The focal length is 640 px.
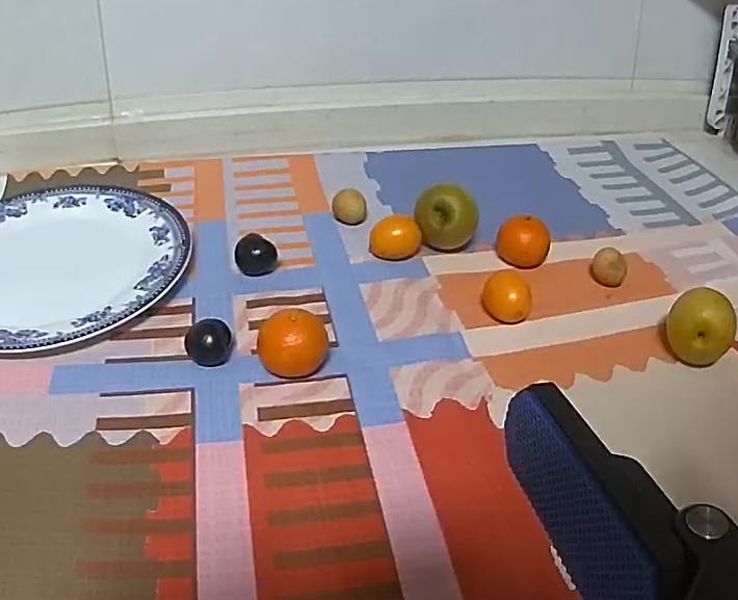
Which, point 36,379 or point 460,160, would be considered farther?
point 460,160

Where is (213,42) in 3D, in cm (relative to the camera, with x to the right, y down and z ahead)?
(-14.1, -23.9, 54.7)

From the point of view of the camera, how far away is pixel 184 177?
1.814 feet

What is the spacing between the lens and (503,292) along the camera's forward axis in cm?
40.1

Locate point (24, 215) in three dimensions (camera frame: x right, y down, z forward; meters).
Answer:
(-0.285, -0.065, 0.473)

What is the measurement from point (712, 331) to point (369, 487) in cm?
22.8

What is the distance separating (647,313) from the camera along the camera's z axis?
42.3 cm

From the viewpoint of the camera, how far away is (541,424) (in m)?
0.105

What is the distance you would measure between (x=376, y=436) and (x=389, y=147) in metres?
0.366

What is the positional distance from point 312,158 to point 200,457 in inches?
14.11

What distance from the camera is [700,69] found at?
2.280ft

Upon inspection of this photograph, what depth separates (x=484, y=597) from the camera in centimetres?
25.5

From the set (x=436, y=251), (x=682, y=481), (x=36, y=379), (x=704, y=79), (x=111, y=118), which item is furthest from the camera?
(x=704, y=79)

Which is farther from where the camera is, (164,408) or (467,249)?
(467,249)

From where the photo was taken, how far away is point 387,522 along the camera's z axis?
28.5cm

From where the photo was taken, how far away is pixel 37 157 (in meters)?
0.553

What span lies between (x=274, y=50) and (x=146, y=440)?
1.320 feet

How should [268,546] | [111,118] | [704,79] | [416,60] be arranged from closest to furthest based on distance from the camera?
[268,546], [111,118], [416,60], [704,79]

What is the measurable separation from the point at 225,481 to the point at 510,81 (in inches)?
20.50

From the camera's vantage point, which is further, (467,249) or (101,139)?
(101,139)

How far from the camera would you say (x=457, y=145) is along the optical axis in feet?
2.091

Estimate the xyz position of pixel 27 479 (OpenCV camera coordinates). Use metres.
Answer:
(-0.165, 0.096, 0.279)

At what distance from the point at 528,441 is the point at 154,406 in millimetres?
267
